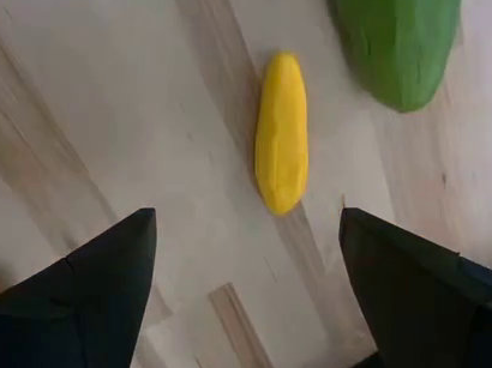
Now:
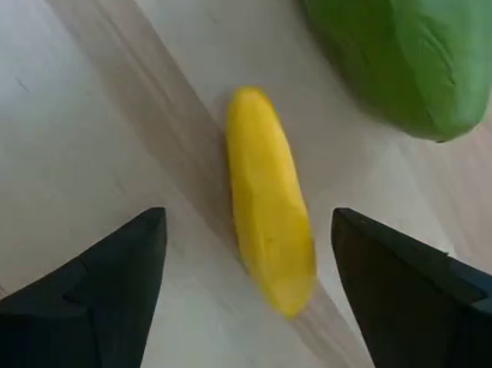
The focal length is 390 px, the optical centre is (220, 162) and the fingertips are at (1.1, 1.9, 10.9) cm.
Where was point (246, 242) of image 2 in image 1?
[262, 160]
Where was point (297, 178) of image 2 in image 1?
[306, 124]
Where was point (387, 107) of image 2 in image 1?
[372, 86]
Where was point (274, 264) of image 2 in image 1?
[280, 177]
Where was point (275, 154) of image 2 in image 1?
[297, 106]
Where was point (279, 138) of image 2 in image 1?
[301, 95]
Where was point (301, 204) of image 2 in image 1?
[306, 141]
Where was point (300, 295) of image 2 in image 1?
[292, 200]
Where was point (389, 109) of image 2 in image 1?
[373, 88]
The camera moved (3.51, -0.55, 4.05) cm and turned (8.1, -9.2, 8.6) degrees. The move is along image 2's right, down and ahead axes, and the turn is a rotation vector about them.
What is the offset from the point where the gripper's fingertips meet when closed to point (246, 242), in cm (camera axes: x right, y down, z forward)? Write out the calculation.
In image 1: (262, 160)
Lens distortion: small
Without the rotation = (262, 160) rotated by (-8.1, 9.2, -8.6) degrees = (331, 205)
Parallax in x = 331 - 246 = 85 px
Pixels from centre = 331 - 220 = 111 px
Depth = (focal length · move right - pixels from centre · move ahead) / parallax = (390 · 3.51 - 111 · 4.05) / 85 = (1368.9 - 449.55) / 85 = 919.35 / 85 = 10.8 cm
Right of the camera = (x - centre x) · depth / focal length = (246 - 220) · 10.8 / 390 = 0.7 cm
Down from the camera = (y - centre y) · depth / focal length = (242 - 162) · 10.8 / 390 = 2.2 cm
Offset = (right, down, depth) - fingertips = (0.7, 2.2, 10.8) - (1.1, 1.9, 10.9) = (-0.4, 0.3, -0.1) cm
Is that point where the fingertips would close? yes
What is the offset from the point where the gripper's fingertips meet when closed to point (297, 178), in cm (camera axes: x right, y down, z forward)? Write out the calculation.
In image 1: (306, 124)
Lens distortion: small
Without the rotation = (306, 124) rotated by (-8.1, 9.2, -8.6) degrees = (371, 161)
Parallax in x = 371 - 297 = 74 px
Pixels from centre = 371 - 220 = 151 px
Depth = (focal length · move right - pixels from centre · move ahead) / parallax = (390 · 3.51 - 151 · 4.05) / 74 = (1368.9 - 611.55) / 74 = 757.35 / 74 = 10.2 cm
Right of the camera = (x - centre x) · depth / focal length = (297 - 220) · 10.2 / 390 = 2.0 cm
Down from the camera = (y - centre y) · depth / focal length = (178 - 162) · 10.2 / 390 = 0.4 cm
Offset = (right, down, depth) - fingertips = (2.0, 0.4, 10.2) - (1.1, 1.9, 10.9) = (0.9, -1.5, -0.7) cm
Is that point where the fingertips would close? maybe
